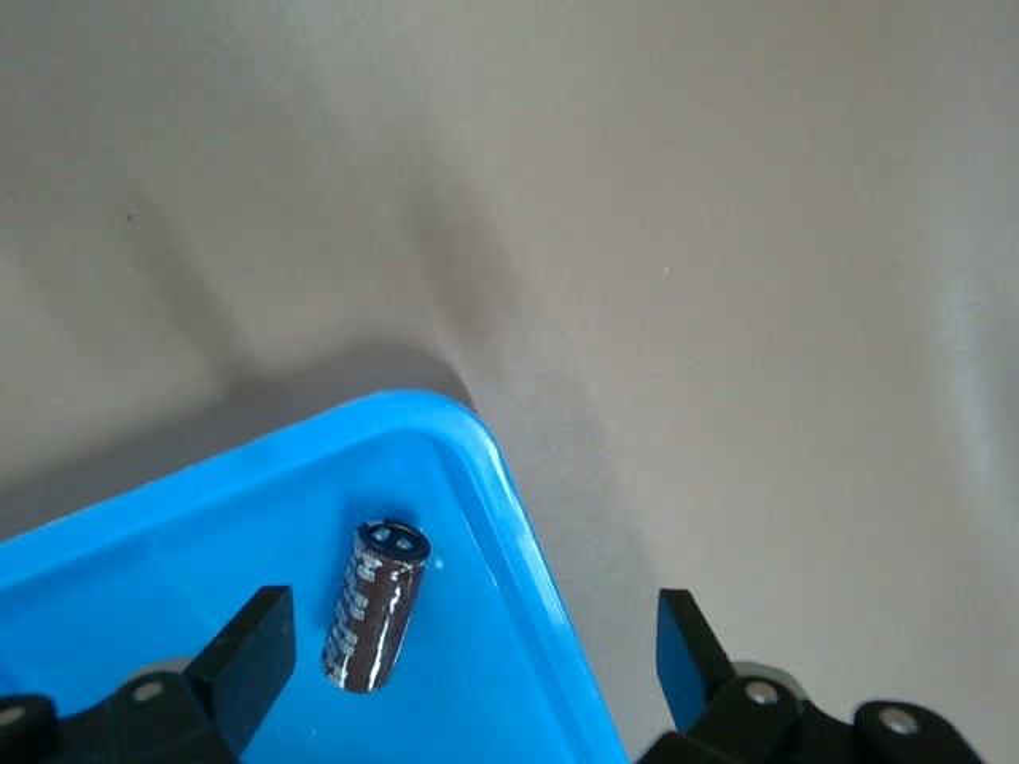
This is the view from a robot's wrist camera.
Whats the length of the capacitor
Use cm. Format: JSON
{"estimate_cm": 6.6}

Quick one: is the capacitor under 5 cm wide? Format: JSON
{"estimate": true}

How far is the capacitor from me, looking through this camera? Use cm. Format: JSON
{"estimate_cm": 22.7}

